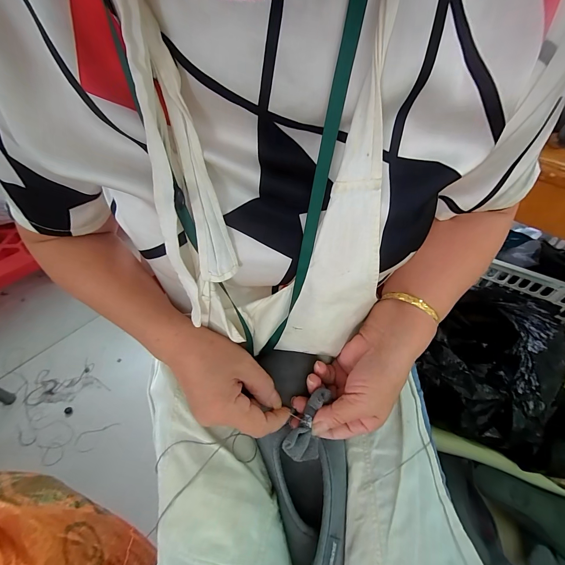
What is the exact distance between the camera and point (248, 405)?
0.261 meters

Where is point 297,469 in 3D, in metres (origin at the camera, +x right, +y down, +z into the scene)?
(0.016, 0.209, 0.325)

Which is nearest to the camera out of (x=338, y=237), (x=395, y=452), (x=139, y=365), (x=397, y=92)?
(x=397, y=92)

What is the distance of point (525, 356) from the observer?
1.867 ft

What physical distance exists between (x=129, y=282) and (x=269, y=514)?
10.64 inches

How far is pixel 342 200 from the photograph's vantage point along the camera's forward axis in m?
0.180

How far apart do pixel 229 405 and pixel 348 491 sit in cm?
17.8

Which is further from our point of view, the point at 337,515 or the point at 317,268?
the point at 337,515

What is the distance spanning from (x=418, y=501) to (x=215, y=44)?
39.9cm

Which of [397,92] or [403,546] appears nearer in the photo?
[397,92]

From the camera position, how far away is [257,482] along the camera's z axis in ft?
0.978

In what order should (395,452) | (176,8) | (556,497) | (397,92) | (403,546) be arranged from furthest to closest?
1. (556,497)
2. (395,452)
3. (403,546)
4. (397,92)
5. (176,8)

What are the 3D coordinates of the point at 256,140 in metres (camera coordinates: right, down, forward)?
(-0.016, -0.088, 0.182)

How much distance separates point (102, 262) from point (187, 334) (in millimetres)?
113

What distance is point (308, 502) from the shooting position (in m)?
0.319

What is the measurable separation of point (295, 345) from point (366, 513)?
0.182 meters

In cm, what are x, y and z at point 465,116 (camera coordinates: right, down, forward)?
(10.6, -9.6, 16.8)

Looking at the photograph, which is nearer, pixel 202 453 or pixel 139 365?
pixel 202 453

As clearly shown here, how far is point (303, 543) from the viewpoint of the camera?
0.981 feet

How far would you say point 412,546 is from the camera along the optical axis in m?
0.269

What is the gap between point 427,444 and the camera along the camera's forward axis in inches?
12.94

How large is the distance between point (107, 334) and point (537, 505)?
114.7cm

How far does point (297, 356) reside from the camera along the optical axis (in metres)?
0.321
